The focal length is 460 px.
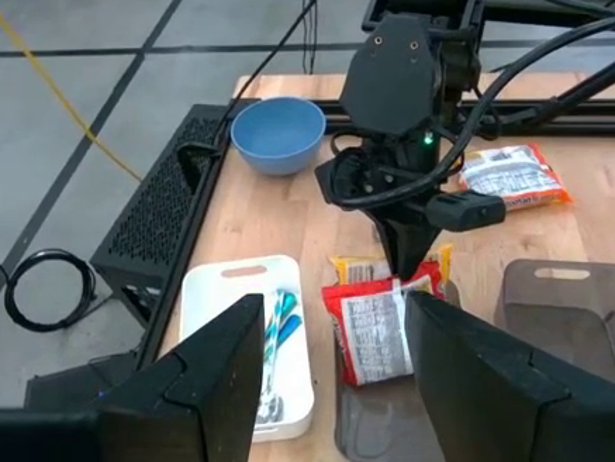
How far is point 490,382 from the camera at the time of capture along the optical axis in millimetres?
70

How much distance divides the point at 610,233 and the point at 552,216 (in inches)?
2.87

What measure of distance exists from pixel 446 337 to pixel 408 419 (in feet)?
1.506

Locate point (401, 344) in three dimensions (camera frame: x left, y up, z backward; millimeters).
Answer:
(-93, -113, -459)

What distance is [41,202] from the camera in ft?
6.500

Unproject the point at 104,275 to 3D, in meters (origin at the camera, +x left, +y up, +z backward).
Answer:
(0.479, -0.105, -1.055)

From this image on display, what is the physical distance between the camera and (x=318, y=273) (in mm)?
624

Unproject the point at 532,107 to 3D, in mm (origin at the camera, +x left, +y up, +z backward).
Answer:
(-375, 206, -771)

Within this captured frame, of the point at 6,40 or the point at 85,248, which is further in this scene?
the point at 6,40

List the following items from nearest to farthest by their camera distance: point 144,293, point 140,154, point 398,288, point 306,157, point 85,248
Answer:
1. point 398,288
2. point 306,157
3. point 144,293
4. point 85,248
5. point 140,154

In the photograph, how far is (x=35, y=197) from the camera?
200.3cm

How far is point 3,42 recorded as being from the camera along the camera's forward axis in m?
2.936

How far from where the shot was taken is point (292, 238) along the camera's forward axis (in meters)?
0.664

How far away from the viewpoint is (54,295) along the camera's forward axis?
1.644 m

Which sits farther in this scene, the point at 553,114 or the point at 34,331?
the point at 34,331

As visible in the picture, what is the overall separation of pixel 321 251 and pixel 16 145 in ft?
7.373

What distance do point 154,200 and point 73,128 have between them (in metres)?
1.506

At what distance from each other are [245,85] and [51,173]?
1.633 metres

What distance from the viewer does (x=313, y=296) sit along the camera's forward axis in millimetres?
602

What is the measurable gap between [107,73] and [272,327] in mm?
2554

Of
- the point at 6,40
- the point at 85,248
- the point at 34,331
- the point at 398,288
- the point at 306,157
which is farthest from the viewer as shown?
the point at 6,40

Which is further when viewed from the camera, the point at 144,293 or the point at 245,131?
the point at 144,293

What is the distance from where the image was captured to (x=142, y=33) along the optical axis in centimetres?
286.7
